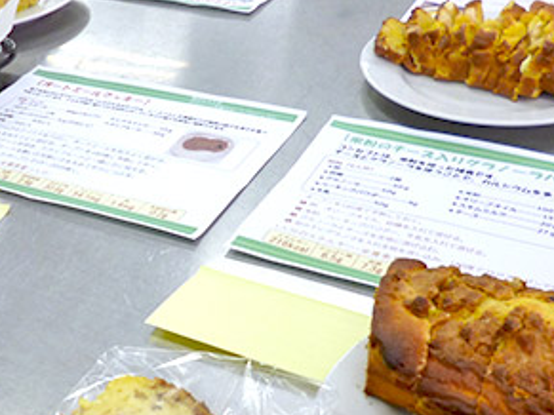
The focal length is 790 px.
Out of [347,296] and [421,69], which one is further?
[421,69]

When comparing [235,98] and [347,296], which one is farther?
[235,98]

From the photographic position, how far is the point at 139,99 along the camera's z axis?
1078mm

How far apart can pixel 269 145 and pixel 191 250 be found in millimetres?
207

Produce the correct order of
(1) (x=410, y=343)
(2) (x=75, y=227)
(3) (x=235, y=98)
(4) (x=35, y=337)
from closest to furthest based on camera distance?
(1) (x=410, y=343) → (4) (x=35, y=337) → (2) (x=75, y=227) → (3) (x=235, y=98)

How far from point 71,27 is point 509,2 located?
67 centimetres

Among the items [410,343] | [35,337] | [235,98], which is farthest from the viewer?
[235,98]

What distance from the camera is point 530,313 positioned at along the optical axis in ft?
2.01

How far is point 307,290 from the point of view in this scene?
76cm

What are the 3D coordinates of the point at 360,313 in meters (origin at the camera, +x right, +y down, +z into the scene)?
(0.07, 0.10, 0.74)

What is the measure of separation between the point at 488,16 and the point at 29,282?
806 mm

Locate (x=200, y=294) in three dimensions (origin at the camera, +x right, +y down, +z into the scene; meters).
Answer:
(-0.07, 0.08, 0.75)

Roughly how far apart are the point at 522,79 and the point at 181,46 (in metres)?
0.49

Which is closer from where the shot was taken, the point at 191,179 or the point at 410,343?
the point at 410,343

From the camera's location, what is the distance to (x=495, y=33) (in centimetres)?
106

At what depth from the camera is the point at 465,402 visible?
587 mm

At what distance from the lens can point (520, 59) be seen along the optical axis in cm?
104

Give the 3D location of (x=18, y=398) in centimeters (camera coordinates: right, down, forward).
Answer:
(-22, 17, 66)

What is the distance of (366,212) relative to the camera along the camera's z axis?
857mm

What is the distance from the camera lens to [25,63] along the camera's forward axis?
1202mm

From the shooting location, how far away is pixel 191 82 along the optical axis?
113 cm

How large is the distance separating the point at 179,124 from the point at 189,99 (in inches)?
2.7

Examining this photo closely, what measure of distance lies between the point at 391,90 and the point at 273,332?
0.45 meters
